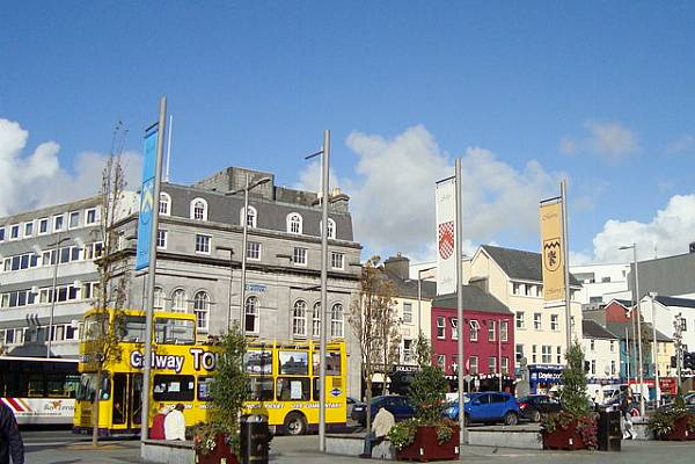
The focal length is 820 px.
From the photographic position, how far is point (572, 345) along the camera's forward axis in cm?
2489

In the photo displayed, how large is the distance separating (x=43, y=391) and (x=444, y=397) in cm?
2465

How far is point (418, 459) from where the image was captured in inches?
795

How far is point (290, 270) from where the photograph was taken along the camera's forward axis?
59875mm

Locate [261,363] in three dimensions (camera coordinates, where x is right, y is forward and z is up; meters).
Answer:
(-3.40, 32.28, -5.17)

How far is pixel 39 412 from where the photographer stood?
126 ft

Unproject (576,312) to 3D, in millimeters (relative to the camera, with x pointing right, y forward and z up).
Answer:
(21648, 77625, -7618)

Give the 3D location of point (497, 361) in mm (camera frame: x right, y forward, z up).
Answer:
(13177, 72062, -11346)

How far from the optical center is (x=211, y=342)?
3114cm

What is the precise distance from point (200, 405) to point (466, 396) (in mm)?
15729

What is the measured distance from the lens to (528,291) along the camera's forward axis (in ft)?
254

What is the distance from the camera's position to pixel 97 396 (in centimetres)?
2562

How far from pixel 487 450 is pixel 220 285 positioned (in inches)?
1387

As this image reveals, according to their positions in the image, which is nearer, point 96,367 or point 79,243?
point 96,367

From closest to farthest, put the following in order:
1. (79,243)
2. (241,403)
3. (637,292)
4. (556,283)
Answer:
1. (241,403)
2. (556,283)
3. (637,292)
4. (79,243)

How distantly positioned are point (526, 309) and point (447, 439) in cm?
5769

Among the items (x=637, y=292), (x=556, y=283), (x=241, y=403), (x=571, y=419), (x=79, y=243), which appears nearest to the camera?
(x=241, y=403)

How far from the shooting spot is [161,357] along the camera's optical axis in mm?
30438

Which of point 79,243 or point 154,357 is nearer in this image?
point 154,357

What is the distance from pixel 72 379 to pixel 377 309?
22.2 metres

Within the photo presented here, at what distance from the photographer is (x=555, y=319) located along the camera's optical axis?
255 ft

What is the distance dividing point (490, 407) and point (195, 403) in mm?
17145

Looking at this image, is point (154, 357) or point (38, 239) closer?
point (154, 357)
